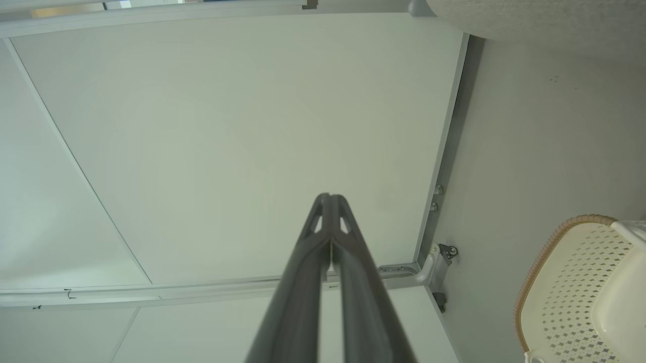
### What's the range from the camera to pixel (132,273)? Give it in centimeters.
105.3 centimetres

### Any idea how far pixel (119,247) is from pixel (492,234)? Give it in centimeters.
134.4 centimetres

### closest to cam between pixel (529,336) and pixel (492,234)?
pixel (529,336)

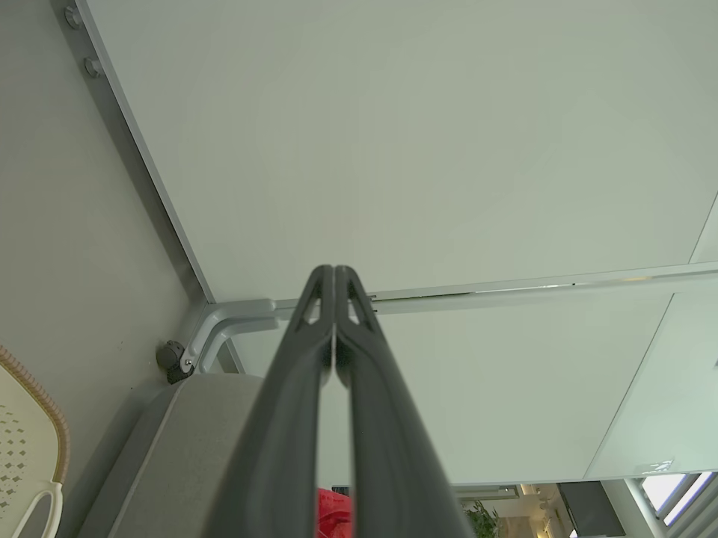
### What's the range from the camera to pixel (56,127)? Give it in centimeters.
57.6 centimetres

### Any idea how far pixel (645,156) is from pixel (287,40)? Give it in centimeters.
70.5 centimetres

### closest to cam between pixel (621,23) and pixel (176,378)?
pixel (621,23)

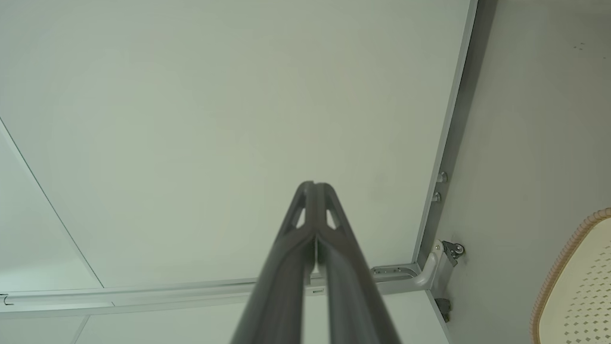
### What's the range from the camera to pixel (453,127)? Give it in centimeters.
89.6 centimetres

### Any idea how far pixel (191,50) is from pixel (453,127)? Give it in centimeters.
77.5 centimetres

### closest to cam between pixel (536,275) and pixel (84,149)?
pixel (536,275)

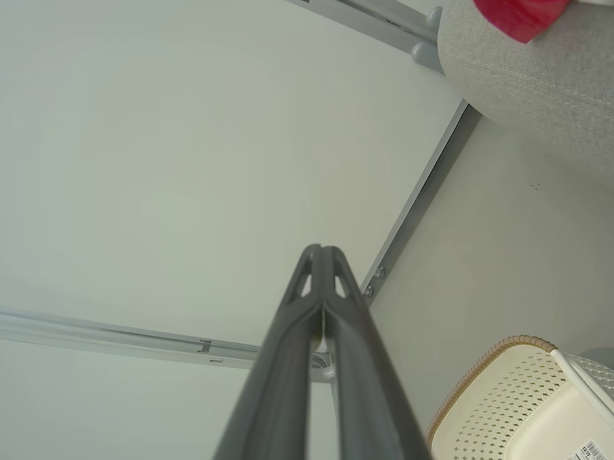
### What's the range from the camera to pixel (191,22)? Give it in centimeters.
62.0 centimetres

### Any idea how far pixel (252,330) is from pixel (191,22)? Give it in centimeters.
86.6 centimetres

### closest to cam between pixel (102,405) and pixel (252,330)?
pixel (102,405)

